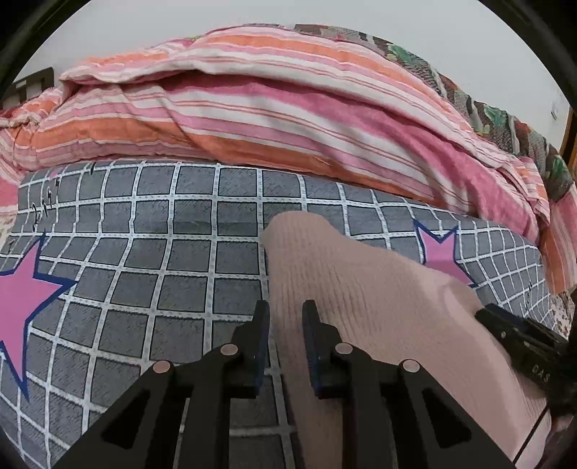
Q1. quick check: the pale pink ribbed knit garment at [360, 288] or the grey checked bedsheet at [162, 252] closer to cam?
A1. the pale pink ribbed knit garment

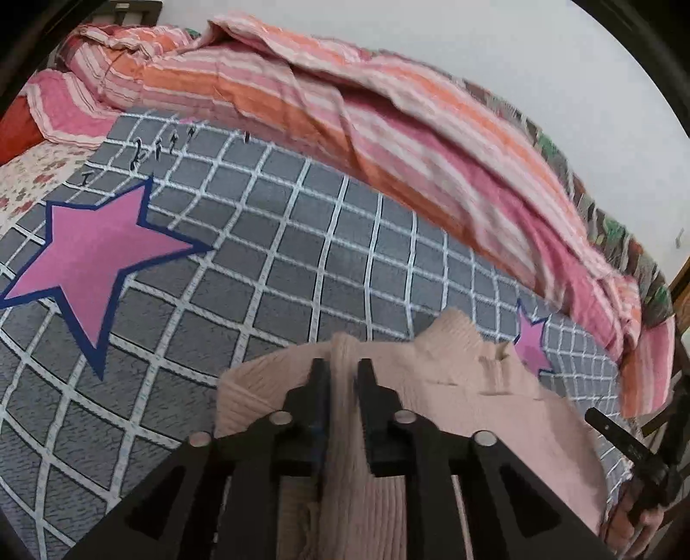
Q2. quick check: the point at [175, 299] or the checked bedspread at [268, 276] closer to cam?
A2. the point at [175, 299]

